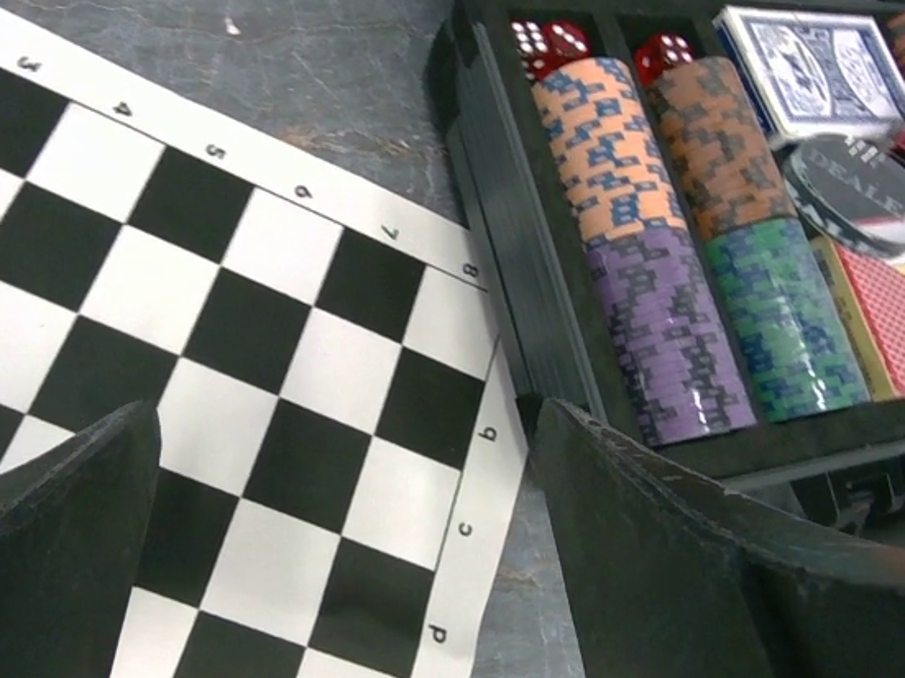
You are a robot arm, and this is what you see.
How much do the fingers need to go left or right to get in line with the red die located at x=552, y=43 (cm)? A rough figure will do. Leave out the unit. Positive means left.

-8

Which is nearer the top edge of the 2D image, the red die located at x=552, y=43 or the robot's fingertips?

the red die located at x=552, y=43

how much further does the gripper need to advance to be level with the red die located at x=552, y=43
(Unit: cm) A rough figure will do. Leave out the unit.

18

